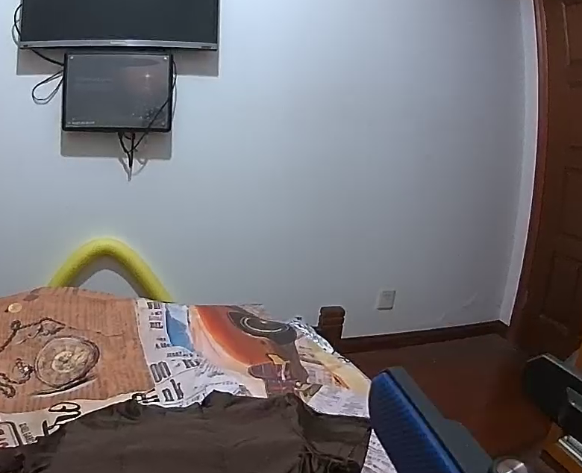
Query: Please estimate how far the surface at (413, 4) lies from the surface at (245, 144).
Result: As the crow flies, the surface at (413, 4) to the surface at (245, 144) is 1.05 metres.
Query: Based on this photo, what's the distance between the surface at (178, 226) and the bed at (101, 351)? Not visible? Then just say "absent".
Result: The direct distance between the surface at (178, 226) and the bed at (101, 351) works out to 0.96 metres.
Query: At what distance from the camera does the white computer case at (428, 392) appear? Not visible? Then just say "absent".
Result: absent
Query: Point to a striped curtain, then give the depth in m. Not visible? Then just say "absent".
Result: absent
